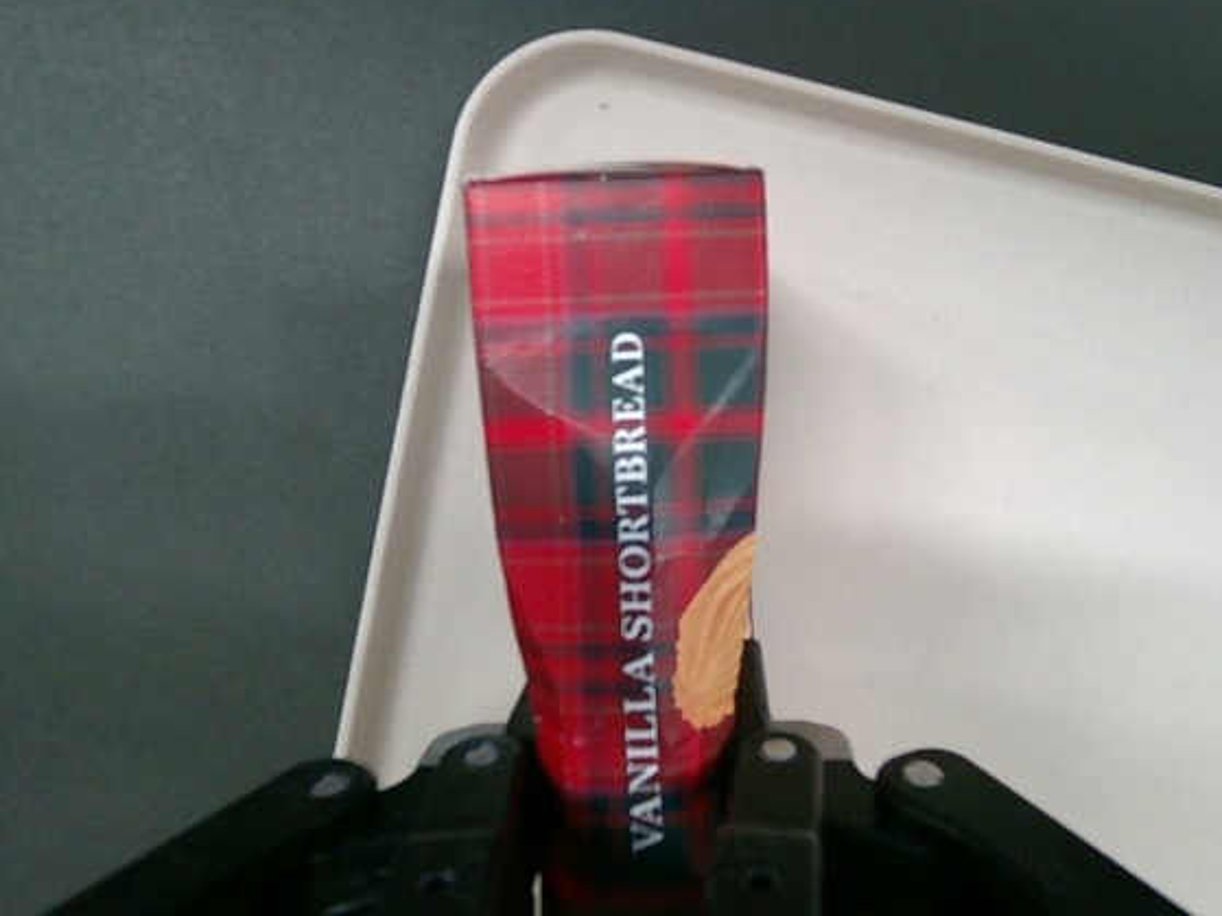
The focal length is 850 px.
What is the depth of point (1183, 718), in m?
0.243
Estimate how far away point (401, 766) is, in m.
0.215
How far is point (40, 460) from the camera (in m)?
0.202
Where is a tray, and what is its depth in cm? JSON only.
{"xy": [1081, 521], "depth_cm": 23.7}
